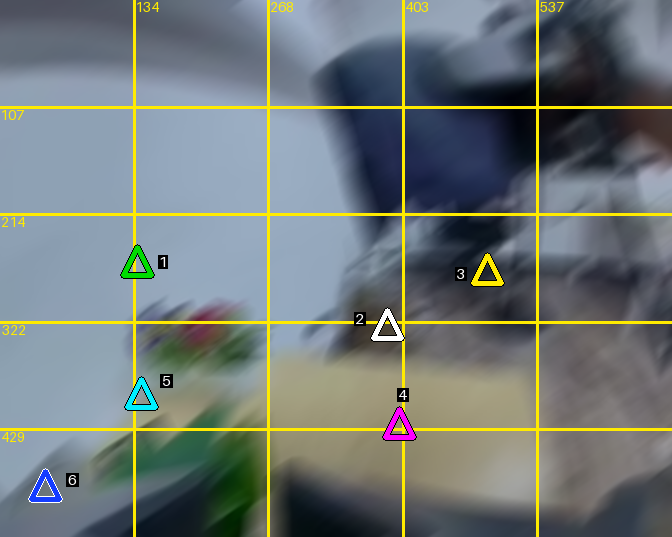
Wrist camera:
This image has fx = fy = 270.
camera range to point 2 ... 1.702 meters.
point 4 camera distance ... 0.333 meters.
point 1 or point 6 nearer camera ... Point 6.
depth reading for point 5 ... 0.362 meters.
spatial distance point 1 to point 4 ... 0.495 meters.
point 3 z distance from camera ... 2.318 meters.
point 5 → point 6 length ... 0.231 meters.
